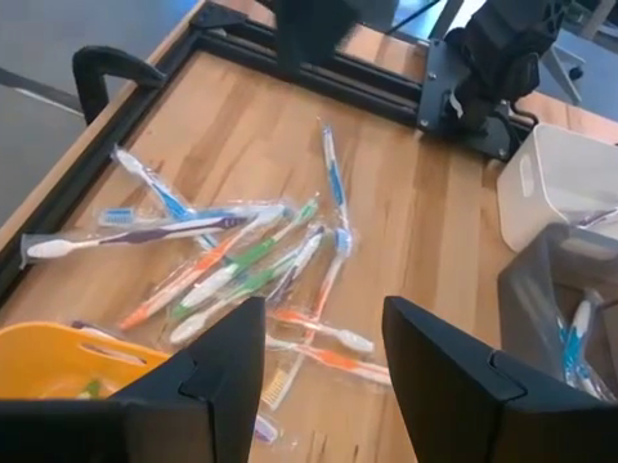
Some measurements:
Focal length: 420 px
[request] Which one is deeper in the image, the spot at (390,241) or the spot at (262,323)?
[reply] It would be the spot at (390,241).
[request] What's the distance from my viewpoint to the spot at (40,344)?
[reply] Roughly 26.4 cm.
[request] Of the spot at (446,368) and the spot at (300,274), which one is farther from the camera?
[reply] My answer is the spot at (300,274).
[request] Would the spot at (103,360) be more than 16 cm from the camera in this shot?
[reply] Yes
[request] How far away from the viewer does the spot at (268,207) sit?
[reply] 42.4 cm from the camera.
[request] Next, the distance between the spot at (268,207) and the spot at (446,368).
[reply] approx 36.1 cm
